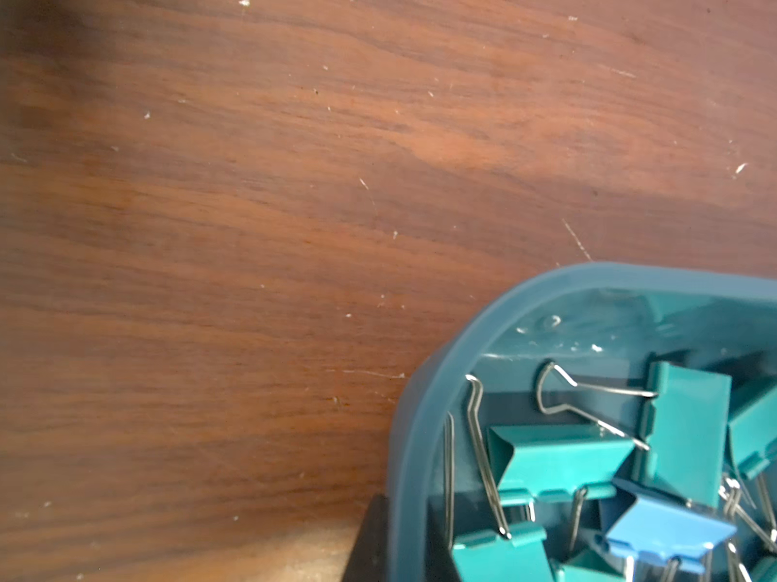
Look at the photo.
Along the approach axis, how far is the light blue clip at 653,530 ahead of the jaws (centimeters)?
1.7 centimeters in the pointing direction.
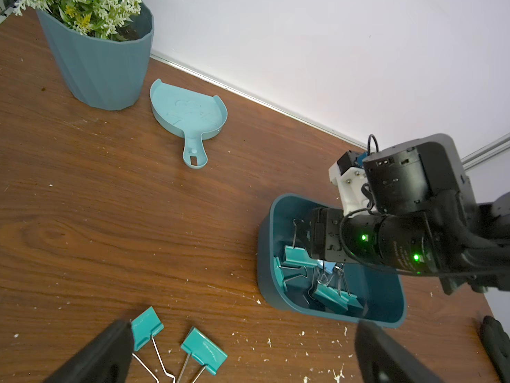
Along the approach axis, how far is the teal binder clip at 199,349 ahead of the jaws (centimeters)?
10.3 centimeters in the pointing direction.
